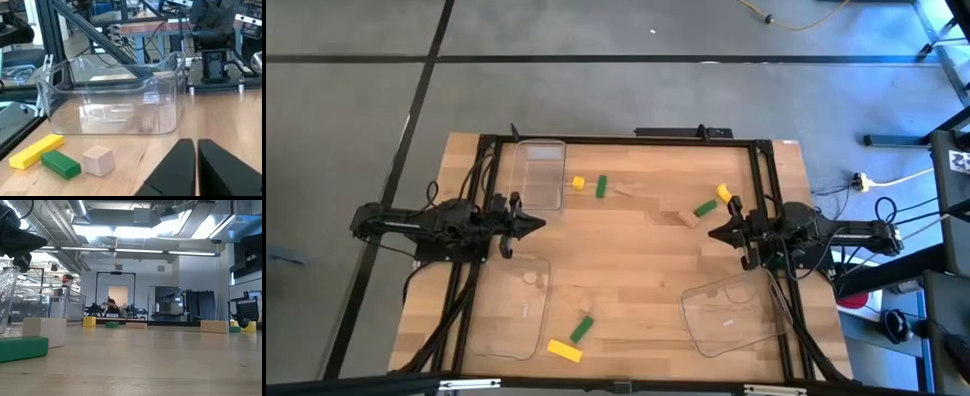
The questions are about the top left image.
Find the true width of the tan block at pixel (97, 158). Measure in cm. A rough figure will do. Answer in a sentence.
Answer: The breadth of the tan block at pixel (97, 158) is about 4 cm.
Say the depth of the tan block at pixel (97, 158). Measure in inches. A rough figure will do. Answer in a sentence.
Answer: The distance from the camera to the tan block at pixel (97, 158) is 18 in.
